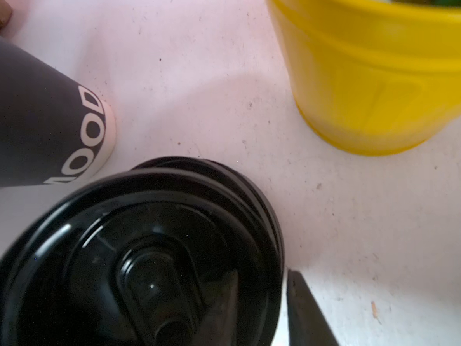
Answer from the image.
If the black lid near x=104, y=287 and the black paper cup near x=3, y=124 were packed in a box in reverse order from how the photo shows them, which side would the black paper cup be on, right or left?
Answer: Right.
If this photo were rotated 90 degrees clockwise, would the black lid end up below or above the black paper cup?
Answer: Below.
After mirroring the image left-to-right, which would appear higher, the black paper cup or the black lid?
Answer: The black paper cup.
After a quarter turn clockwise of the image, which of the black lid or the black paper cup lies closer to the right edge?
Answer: The black paper cup.
